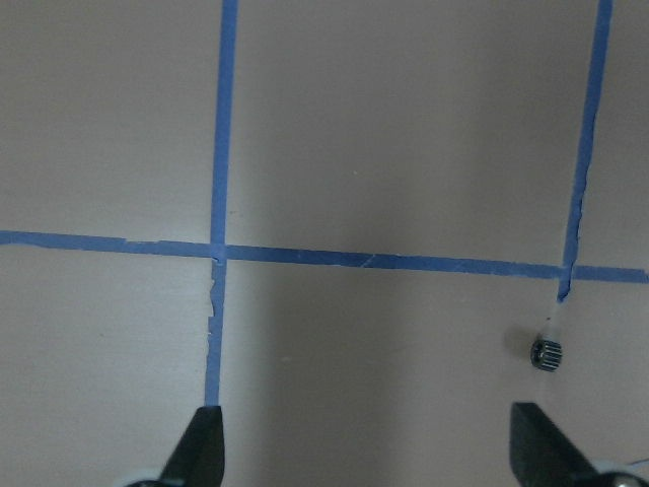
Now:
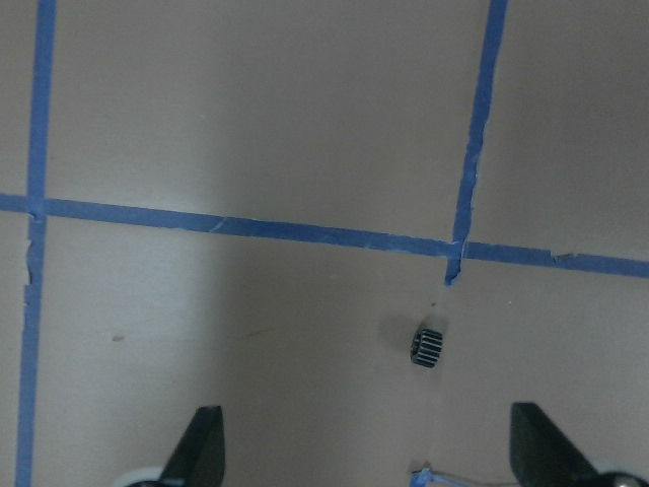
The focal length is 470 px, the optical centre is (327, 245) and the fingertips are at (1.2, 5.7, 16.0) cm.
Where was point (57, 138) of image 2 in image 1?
[235, 196]
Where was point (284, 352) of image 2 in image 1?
[425, 363]
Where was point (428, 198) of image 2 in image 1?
[542, 231]
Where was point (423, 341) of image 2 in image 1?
[546, 350]
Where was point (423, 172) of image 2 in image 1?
[537, 210]
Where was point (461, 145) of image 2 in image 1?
[569, 187]
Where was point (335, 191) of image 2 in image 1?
[464, 229]
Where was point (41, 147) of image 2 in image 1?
[221, 204]
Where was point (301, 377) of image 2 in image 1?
[440, 384]
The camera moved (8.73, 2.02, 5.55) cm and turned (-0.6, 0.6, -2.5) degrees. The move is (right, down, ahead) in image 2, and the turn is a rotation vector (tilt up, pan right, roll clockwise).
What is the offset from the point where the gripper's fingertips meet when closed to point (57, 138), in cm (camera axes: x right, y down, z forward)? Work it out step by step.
Match in image 1: (235, 196)
Lens distortion: small
Corrected for the turn = (235, 196) rotated by (0.6, -0.6, 2.5) degrees = (232, 187)
Disparity in x = 232 - 57 = 175 px
Pixels from centre = 232 - 327 = -95 px
Depth = (focal length * move right - pixels from centre * move ahead) / disparity = (470 * 8.73 - (-95) * 5.55) / 175 = (4103.1 - (-527.25)) / 175 = 4630.35 / 175 = 26.5 cm
Right of the camera = (x - centre x) * depth / focal length = (57 - 327) * 26.5 / 470 = -15.2 cm
Down from the camera = (y - centre y) * depth / focal length = (138 - 245) * 26.5 / 470 = -6.0 cm
From the fingertips = (right, down, depth) - fingertips = (-15.2, -6.0, 26.5) - (1.2, 5.7, 16.0) = (-16.4, -11.7, 10.5) cm
Between the fingers? no
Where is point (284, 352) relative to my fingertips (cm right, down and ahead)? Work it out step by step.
Match in image 1: (425, 363)
Lens distortion: small
Corrected for the turn = (425, 363) rotated by (0.6, -0.6, 2.5) degrees = (415, 362)
Disparity in x = 415 - 284 = 131 px
Pixels from centre = 415 - 327 = 88 px
Depth = (focal length * move right - pixels from centre * move ahead) / disparity = (470 * 8.73 - 88 * 5.55) / 131 = (4103.1 - 488.4) / 131 = 3614.7 / 131 = 27.6 cm
Right of the camera = (x - centre x) * depth / focal length = (284 - 327) * 27.6 / 470 = -2.5 cm
Down from the camera = (y - centre y) * depth / focal length = (352 - 245) * 27.6 / 470 = 6.3 cm
From the fingertips = (right, down, depth) - fingertips = (-2.5, 6.3, 27.6) - (1.2, 5.7, 16.0) = (-3.7, 0.6, 11.6) cm
Between the fingers? no
